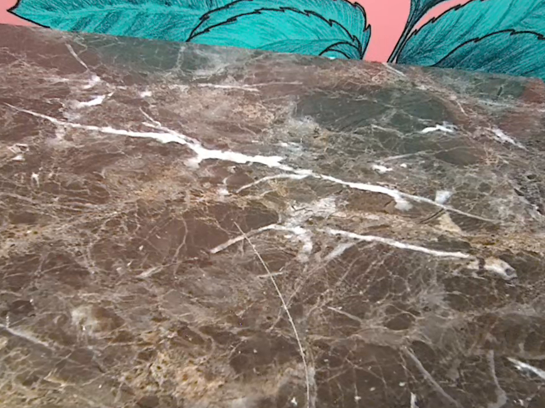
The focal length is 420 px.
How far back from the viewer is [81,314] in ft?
0.634

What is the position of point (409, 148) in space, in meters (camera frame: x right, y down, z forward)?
(0.097, -0.034, 0.310)

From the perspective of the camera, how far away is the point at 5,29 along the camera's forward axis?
1.256 ft

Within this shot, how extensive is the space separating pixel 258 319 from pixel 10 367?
0.362 feet

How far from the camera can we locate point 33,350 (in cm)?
17.8

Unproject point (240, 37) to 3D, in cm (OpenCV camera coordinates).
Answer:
(-3.1, -14.6, 43.0)

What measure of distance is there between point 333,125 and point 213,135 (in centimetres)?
8.9

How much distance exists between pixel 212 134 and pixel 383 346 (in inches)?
6.99

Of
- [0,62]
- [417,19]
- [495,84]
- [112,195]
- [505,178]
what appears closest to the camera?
[112,195]

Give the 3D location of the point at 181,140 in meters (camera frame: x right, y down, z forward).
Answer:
(-0.062, -0.038, 0.293)

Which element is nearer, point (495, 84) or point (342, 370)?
point (342, 370)

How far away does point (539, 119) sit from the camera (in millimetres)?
352

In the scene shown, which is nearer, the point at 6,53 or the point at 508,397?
the point at 508,397

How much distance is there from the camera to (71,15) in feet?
1.397

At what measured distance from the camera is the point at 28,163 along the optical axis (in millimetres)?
263

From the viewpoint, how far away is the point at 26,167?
0.261m

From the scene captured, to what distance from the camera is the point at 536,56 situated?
0.428 m

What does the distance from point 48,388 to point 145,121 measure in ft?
0.610

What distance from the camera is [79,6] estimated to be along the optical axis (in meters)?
0.421

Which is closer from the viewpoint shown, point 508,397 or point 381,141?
point 508,397

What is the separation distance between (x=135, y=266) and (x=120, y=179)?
0.066 metres

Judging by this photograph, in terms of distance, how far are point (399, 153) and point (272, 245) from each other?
125 mm

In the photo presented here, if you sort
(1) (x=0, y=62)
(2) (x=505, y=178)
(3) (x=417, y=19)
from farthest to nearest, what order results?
(3) (x=417, y=19), (1) (x=0, y=62), (2) (x=505, y=178)
